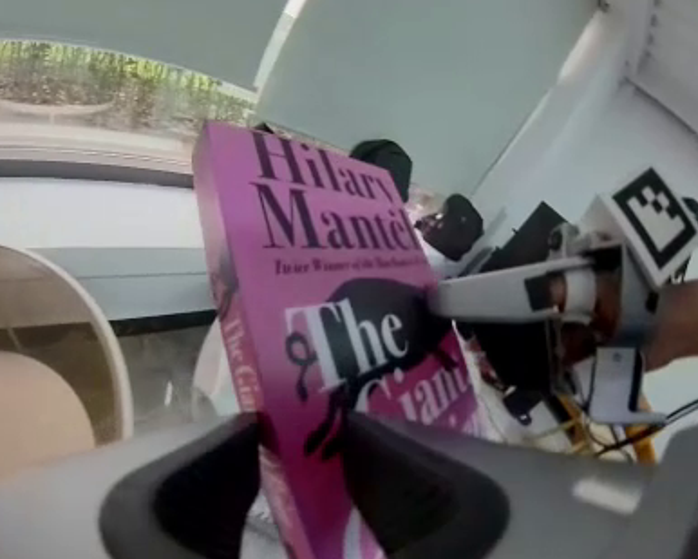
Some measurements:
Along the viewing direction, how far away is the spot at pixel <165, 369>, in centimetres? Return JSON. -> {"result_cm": 70.9}
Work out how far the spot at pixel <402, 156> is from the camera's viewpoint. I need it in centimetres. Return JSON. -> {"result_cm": 102.5}
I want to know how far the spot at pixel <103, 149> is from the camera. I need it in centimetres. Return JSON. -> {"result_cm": 54.4}
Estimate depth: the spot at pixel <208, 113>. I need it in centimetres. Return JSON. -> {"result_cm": 68.9}
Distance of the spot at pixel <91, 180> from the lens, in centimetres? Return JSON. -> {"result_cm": 52.6}
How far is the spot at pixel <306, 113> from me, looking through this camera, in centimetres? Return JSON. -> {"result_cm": 75.7}
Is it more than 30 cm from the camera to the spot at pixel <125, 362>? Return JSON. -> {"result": true}
